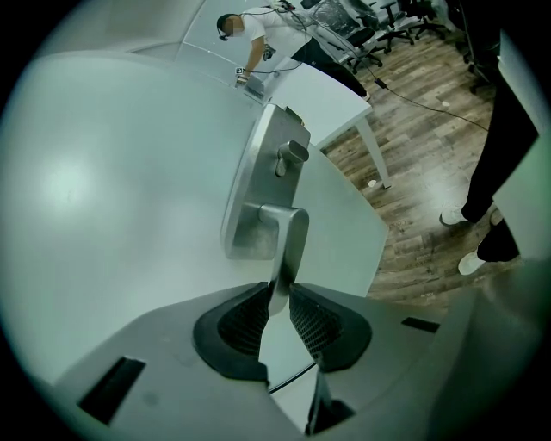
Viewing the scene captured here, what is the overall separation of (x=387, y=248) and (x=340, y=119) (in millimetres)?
880

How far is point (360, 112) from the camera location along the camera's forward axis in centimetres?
37.0

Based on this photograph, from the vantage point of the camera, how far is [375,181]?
0.90 m

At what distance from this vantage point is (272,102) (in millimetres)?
965

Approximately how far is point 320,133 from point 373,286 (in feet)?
3.41

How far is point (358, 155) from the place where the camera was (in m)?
1.04

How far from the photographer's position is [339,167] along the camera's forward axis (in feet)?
3.88

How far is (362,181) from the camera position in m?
0.98

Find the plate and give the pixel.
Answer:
[253, 184]

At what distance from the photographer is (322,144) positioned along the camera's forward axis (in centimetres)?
46.3

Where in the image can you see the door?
[130, 190]

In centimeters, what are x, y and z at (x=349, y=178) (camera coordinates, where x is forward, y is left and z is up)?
(107.9, -67.5, 37.9)

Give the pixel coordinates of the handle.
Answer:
(292,241)

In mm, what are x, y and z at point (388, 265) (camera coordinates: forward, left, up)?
(721, -788, -325)

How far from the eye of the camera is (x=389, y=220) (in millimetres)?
777
